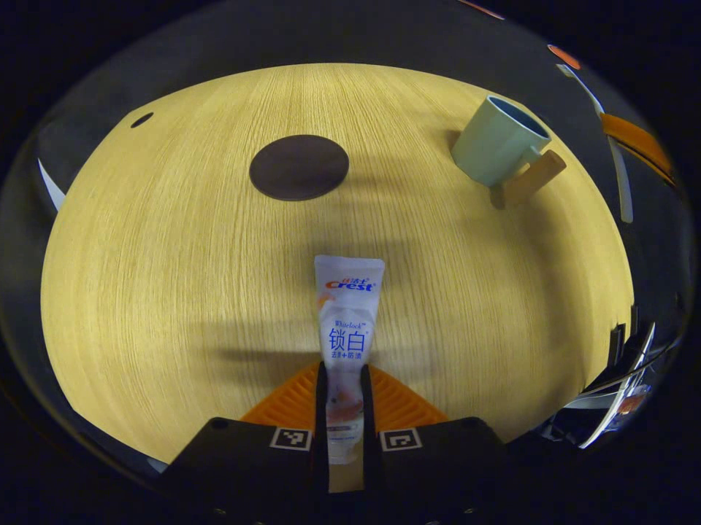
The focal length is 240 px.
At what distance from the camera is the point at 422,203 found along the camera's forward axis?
21.7cm

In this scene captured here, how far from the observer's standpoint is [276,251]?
0.619ft

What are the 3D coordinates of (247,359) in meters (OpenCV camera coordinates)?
(-0.084, 0.090, 0.162)

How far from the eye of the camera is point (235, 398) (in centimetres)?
15.0

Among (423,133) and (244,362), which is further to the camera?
(423,133)

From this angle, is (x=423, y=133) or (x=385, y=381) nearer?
(x=385, y=381)

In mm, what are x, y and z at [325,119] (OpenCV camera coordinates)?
(-30, -206, 244)

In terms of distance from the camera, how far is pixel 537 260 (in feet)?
0.707

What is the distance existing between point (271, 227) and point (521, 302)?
266 millimetres

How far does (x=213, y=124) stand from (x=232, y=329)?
0.313 m

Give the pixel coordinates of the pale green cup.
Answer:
(498,141)

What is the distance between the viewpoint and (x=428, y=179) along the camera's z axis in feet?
0.746

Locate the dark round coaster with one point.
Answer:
[299,167]

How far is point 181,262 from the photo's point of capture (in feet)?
0.583

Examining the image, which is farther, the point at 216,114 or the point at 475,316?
the point at 216,114

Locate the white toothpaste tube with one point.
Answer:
[347,313]

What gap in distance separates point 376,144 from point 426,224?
4.83 inches

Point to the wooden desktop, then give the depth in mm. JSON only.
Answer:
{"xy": [168, 292], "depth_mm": 169}

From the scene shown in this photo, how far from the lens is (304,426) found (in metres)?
0.074

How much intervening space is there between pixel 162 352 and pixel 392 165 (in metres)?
0.319

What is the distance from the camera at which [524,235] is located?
22.3 centimetres
